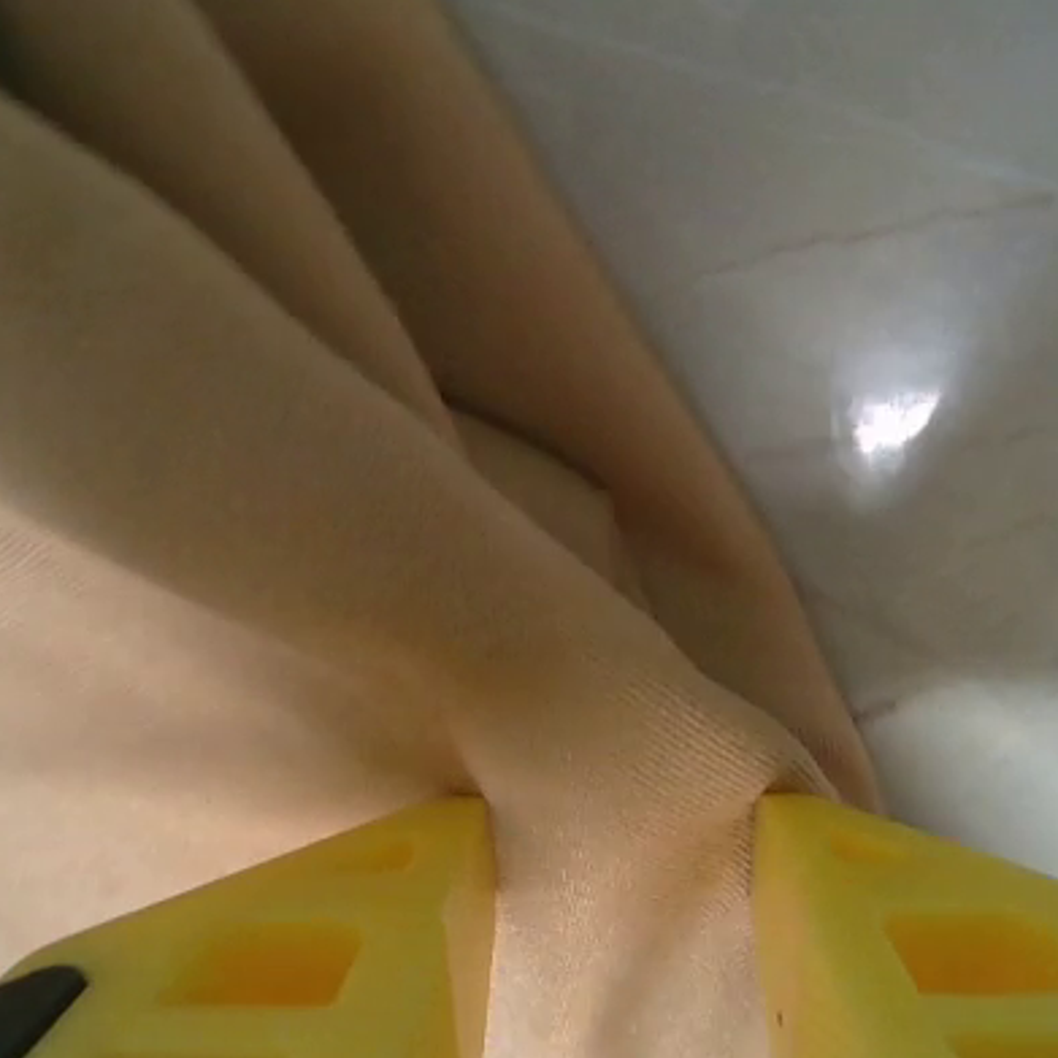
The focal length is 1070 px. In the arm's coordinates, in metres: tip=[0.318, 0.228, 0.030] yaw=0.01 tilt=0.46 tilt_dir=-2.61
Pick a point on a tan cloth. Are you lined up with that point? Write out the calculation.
Tan cloth: pixel (231, 485)
Spot straight below the gripper: (618, 851)
Gap right in the image ≈ -0.031 m
Gap up in the image ≈ 0.034 m
Image right, in the arm's axes = (cos(yaw), sin(yaw)) = (cos(0.01), sin(0.01)) = (1.000, 0.010)
Image up, in the arm's axes = (-sin(yaw), cos(yaw)) = (-0.010, 1.000)
Move = gap right × image right + gap up × image up = -0.031 × (1.000, 0.010) + 0.034 × (-0.010, 1.000) = (-0.031, 0.034) m
Target = tip + move = (0.318, 0.228) + (-0.031, 0.034) = (0.287, 0.262) m
Length of the move = √((-0.031)² + 0.034²) = 0.046 m
Lined up (within 0.02 m)? 0.046 ≥ 0.02, so no
